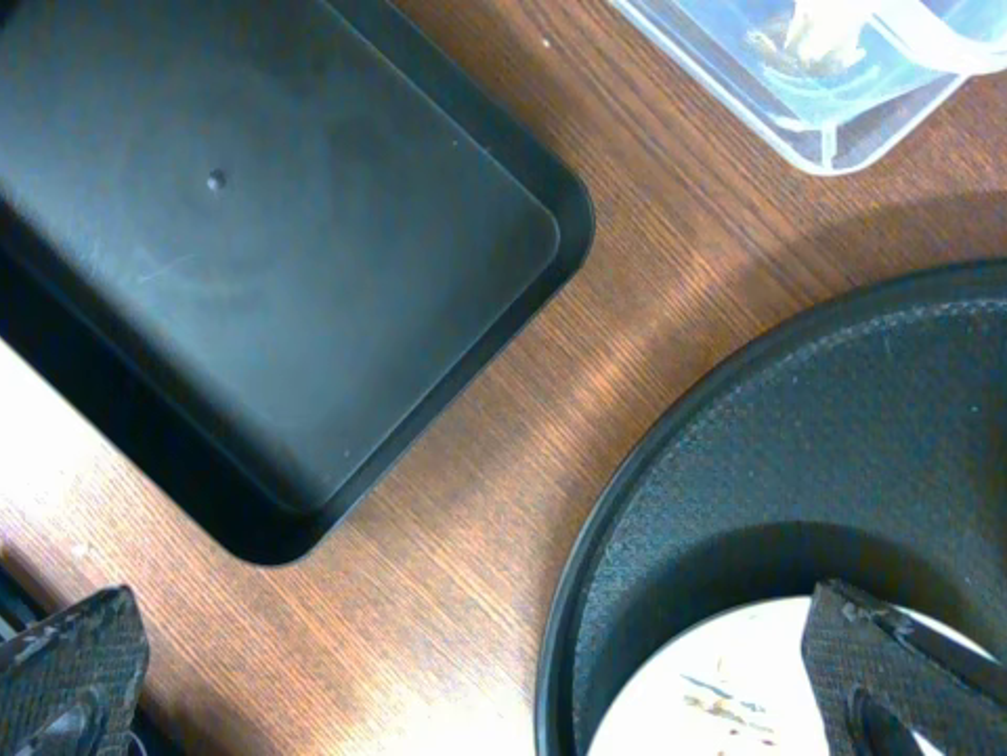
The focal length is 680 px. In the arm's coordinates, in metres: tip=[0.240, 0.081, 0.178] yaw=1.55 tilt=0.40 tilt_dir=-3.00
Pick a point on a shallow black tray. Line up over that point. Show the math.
Shallow black tray: pixel (867, 454)
Going straight down, the gripper lands at: (507, 430)
Offset right in the image ≈ 0.145 m
Offset up in the image ≈ -0.005 m
Image right, in the arm's axes = (cos(yaw), sin(yaw)) = (cos(1.55), sin(1.55)) = (0.021, 1.000)
Image up, in the arm's axes = (-sin(yaw), cos(yaw)) = (-1.000, 0.021)
Move = offset right × image right + offset up × image up = 0.145 × (0.021, 1.000) + (-0.005) × (-1.000, 0.021) = (0.008, 0.145) m
Goal = tip + move = (0.240, 0.081) + (0.008, 0.145) = (0.248, 0.226) m
Length of the move = √(0.008² + 0.145²) = 0.145 m
Already lined up (within 0.02 m)? 0.145 ≥ 0.02, so no
